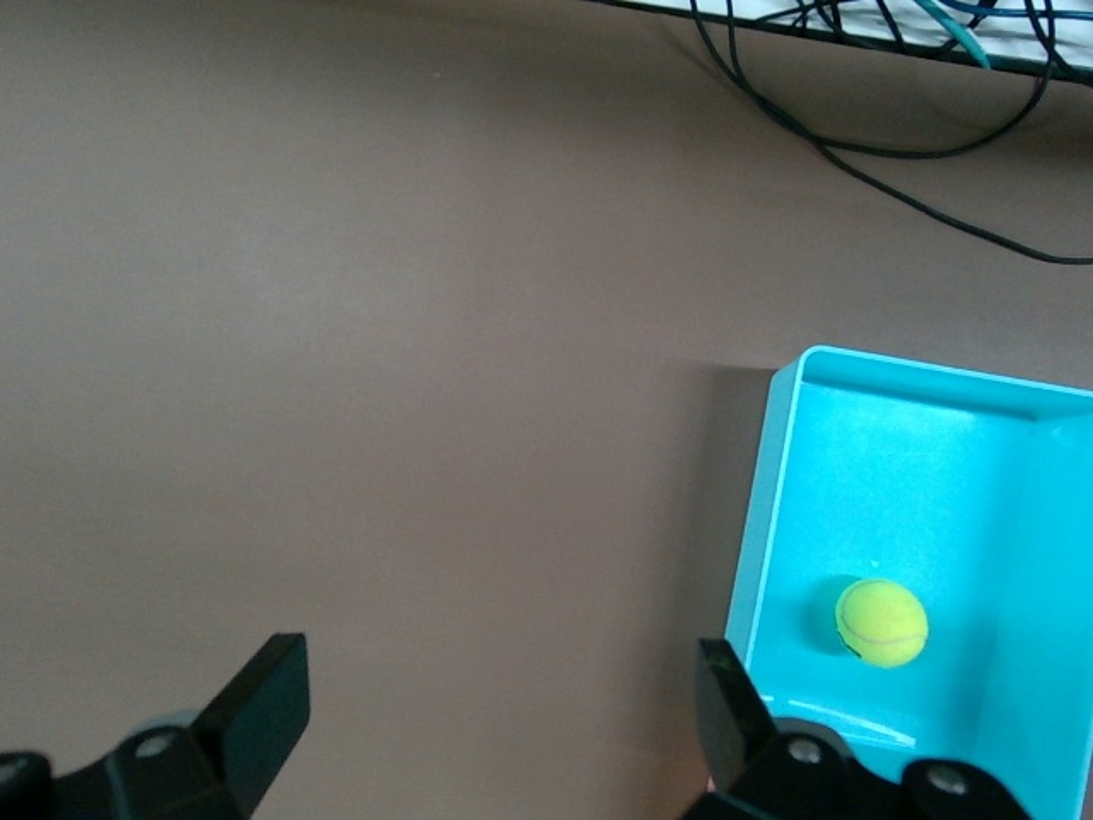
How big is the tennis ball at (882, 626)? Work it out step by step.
Actual span ≈ 6.4 cm
Edges: (882, 579), (882, 667)
Apparent span = 667 − 579 = 88 px
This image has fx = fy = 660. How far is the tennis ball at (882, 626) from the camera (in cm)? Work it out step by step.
Distance = focal length × actual span ÷ apparent span = 660 × 6.4 ÷ 88 = 48.0 cm
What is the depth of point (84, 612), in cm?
57.7
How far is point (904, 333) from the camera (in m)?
0.546
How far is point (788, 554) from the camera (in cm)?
54.7
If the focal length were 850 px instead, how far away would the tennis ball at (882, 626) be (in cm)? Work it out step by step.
Distance = focal length × actual span ÷ apparent span = 850 × 6.4 ÷ 88 = 61.8 cm
